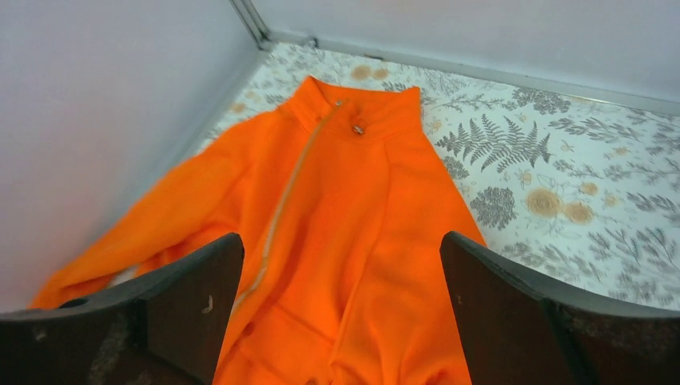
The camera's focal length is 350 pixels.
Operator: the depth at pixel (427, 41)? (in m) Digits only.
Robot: 0.592
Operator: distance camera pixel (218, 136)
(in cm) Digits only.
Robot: 68.5
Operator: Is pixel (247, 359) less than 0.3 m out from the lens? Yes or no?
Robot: no
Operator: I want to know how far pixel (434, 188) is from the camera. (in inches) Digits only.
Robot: 18.7
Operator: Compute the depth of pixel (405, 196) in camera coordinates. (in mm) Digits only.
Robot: 483
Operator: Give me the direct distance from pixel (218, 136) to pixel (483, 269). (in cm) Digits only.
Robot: 66.4
